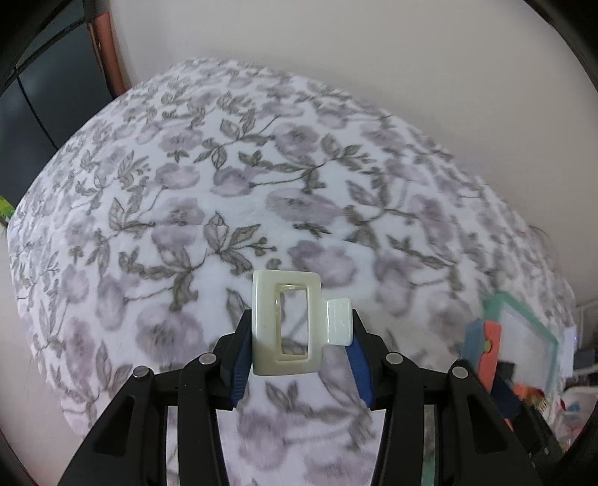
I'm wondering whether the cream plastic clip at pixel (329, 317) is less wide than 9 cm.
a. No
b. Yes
b
